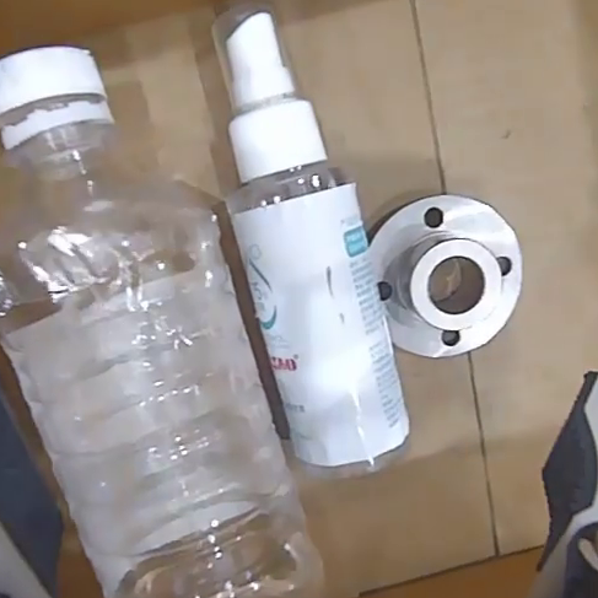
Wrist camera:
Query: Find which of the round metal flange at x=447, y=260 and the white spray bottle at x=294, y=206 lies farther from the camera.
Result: The round metal flange, it's more distant.
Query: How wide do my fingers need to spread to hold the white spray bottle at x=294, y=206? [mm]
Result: Around 36 mm across.
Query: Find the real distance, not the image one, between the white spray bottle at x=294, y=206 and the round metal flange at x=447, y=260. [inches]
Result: Just about 2.6 in.
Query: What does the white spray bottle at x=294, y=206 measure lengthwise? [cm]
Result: About 14.2 cm, I think.
